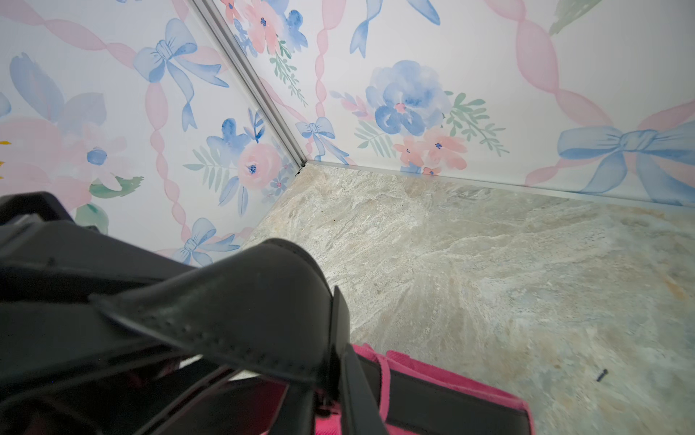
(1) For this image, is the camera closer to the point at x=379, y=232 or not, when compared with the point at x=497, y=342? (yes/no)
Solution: no
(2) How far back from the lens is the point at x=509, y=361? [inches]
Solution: 11.4 inches
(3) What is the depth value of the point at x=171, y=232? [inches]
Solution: 23.1 inches
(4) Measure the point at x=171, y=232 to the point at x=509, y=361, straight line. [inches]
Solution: 26.9 inches
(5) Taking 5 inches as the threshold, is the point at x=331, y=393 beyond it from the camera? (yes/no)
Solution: no
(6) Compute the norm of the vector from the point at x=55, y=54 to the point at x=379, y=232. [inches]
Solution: 25.2 inches
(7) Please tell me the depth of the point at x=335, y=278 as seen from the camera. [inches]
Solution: 18.2 inches
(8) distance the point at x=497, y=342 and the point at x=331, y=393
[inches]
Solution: 12.9 inches
